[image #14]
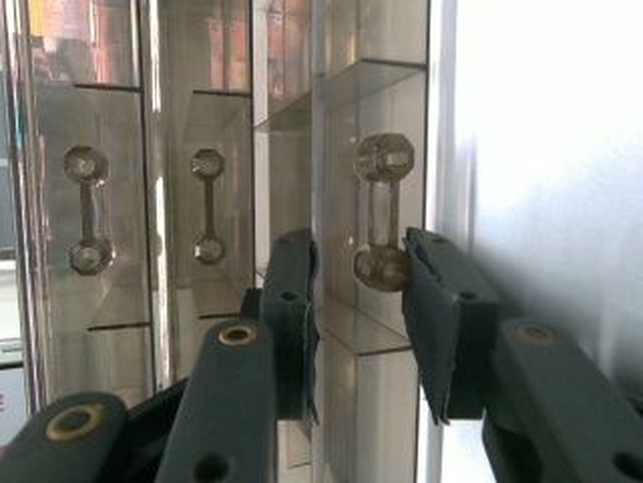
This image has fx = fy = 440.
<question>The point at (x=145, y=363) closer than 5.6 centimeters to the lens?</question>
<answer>No</answer>
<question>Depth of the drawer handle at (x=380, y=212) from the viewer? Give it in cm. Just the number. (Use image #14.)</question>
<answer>9.5</answer>
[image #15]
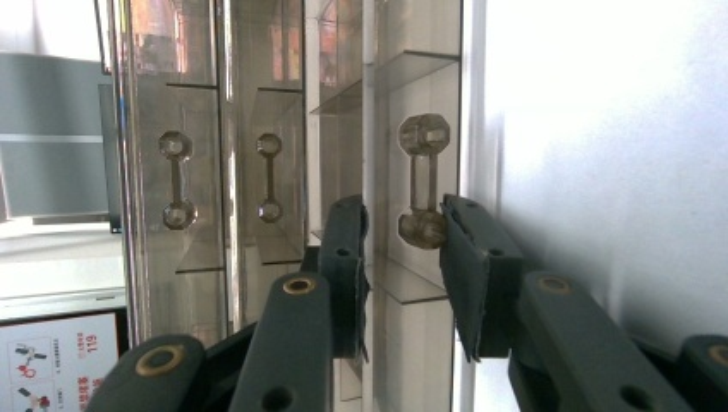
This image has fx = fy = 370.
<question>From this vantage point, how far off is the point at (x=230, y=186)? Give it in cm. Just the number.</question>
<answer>14.6</answer>
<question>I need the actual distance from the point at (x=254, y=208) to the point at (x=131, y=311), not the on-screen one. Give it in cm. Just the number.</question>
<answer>6.0</answer>
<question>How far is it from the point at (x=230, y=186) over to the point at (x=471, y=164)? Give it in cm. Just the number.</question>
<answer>9.3</answer>
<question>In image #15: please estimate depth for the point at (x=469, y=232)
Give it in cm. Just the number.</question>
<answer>7.8</answer>
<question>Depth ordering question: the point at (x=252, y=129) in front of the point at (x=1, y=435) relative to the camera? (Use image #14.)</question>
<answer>Yes</answer>
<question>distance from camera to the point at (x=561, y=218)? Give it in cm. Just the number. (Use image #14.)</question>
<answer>8.1</answer>
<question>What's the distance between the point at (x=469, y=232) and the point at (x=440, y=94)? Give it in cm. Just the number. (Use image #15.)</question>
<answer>4.3</answer>
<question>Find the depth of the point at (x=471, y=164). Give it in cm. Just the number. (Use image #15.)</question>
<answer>10.0</answer>
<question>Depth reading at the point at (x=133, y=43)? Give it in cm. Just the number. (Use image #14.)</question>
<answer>12.5</answer>
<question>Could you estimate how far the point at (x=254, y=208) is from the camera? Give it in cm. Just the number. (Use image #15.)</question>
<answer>15.0</answer>
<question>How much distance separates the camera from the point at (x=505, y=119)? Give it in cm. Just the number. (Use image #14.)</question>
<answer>9.2</answer>
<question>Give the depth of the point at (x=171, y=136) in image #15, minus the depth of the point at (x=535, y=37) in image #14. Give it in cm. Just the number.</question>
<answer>4.7</answer>
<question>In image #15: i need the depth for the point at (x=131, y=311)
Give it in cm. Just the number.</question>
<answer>14.0</answer>
